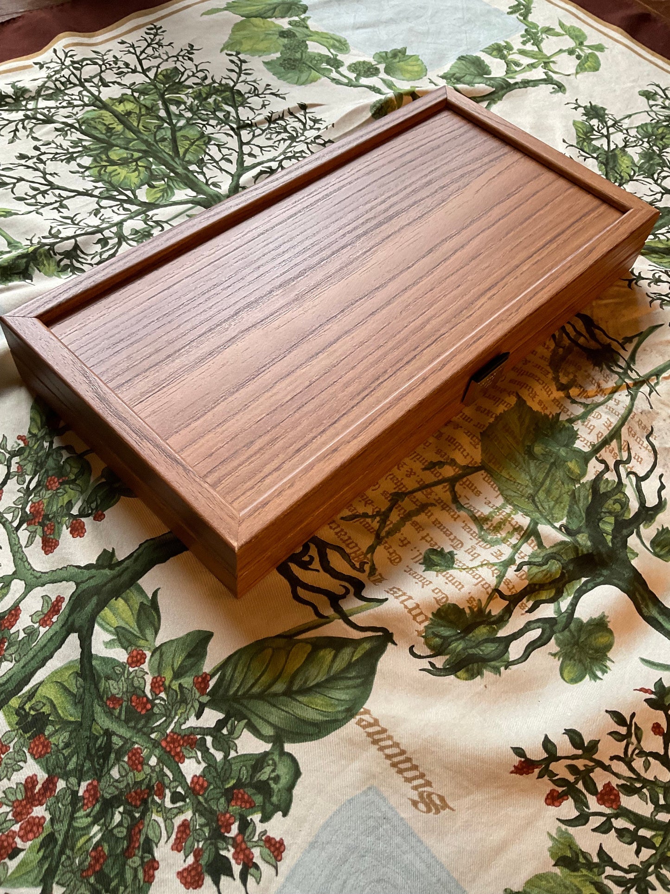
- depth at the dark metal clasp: 65.6 cm.
